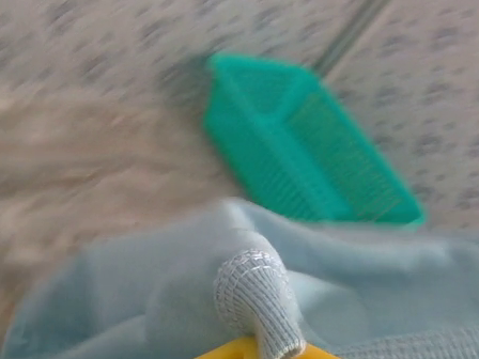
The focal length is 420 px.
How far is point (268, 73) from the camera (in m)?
0.69
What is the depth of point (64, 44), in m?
0.49
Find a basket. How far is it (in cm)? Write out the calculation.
Position in the image: (295, 151)
Edges: (215, 54), (353, 220)
Span in pixels = sqrt((353 - 215)**2 + (220 - 54)**2) = 216 px
True span ~ 35.6 cm
Depth = focal length * true span / span in pixels = 420 * 35.6 / 216 = 69.2 cm
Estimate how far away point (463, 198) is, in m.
0.69
